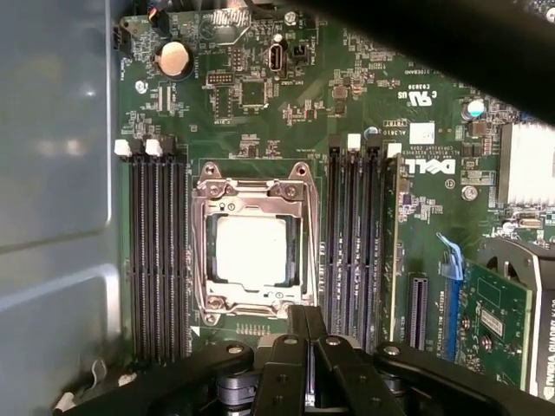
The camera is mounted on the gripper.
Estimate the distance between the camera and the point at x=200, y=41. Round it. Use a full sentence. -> In camera coordinates, the point at x=200, y=41 has a depth of 21 centimeters.
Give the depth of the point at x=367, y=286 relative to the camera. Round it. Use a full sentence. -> From the look of it, the point at x=367, y=286 is 20 centimeters from the camera.
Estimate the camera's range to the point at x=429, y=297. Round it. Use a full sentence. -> The camera depth at the point at x=429, y=297 is 19 centimeters.
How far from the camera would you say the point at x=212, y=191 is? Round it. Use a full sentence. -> The camera depth at the point at x=212, y=191 is 20 centimeters.
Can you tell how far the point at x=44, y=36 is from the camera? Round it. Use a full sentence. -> Seen from the camera, the point at x=44, y=36 lies at a depth of 17 centimeters.
